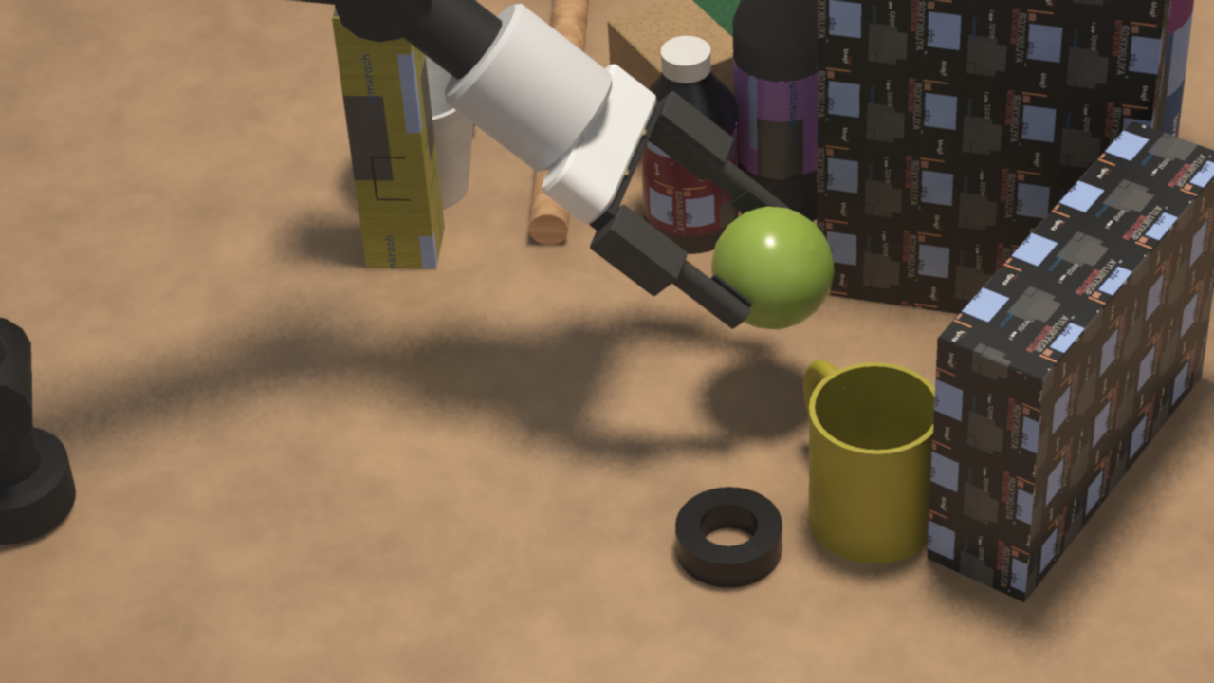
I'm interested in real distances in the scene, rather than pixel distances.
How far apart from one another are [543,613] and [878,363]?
0.752 ft

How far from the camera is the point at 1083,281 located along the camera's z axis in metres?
1.421

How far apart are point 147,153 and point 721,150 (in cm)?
45.1

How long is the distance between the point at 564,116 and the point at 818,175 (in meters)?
0.203

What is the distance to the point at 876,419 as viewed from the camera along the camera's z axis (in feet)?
5.005

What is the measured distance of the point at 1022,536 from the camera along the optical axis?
4.742 ft

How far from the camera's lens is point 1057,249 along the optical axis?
1440 millimetres

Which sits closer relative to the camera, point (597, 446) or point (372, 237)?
point (597, 446)

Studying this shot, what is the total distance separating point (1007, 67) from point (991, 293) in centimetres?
16.8

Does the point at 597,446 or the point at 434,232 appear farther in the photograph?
the point at 434,232

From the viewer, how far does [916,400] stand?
4.925 ft

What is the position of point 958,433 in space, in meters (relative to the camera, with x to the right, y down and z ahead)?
(0.184, 0.048, 1.428)

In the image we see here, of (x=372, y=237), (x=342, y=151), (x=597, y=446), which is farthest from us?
(x=342, y=151)

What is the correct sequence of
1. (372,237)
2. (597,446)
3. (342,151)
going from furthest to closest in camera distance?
(342,151) > (372,237) > (597,446)

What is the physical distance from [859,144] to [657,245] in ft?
0.545

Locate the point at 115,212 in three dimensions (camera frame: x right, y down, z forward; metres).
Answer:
(-0.319, -0.083, 1.765)

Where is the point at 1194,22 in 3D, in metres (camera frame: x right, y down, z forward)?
(0.402, -0.218, 1.865)

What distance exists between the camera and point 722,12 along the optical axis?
183.8cm

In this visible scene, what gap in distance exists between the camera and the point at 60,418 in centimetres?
162.2

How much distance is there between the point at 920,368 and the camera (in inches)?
63.78

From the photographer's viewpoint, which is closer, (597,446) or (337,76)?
(597,446)

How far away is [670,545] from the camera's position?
59.90 inches

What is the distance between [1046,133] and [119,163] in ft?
2.058
